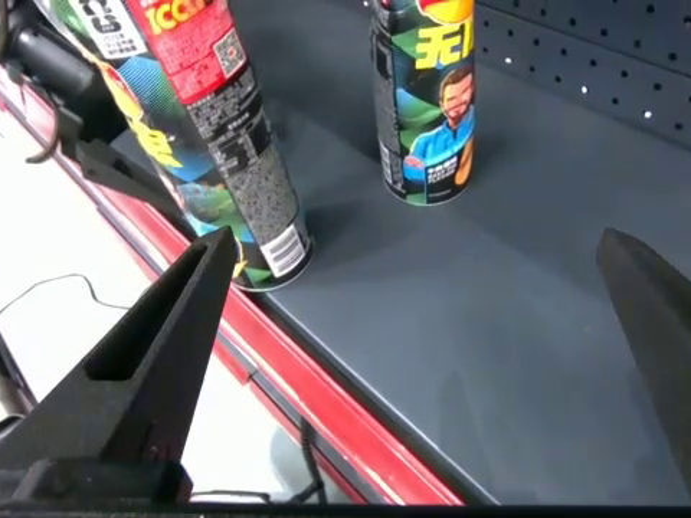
does the point at (660,42) exceed 20 centimetres in distance from the camera
Return JSON.
Answer: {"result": true}
Estimate the distance from the camera to the point at (369,387). (Unit: centimetres) Return JSON.
Answer: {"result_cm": 26.0}
From this vantage point, how far off is the point at (346,360) in centimetres? Return JSON.
Answer: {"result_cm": 27.1}
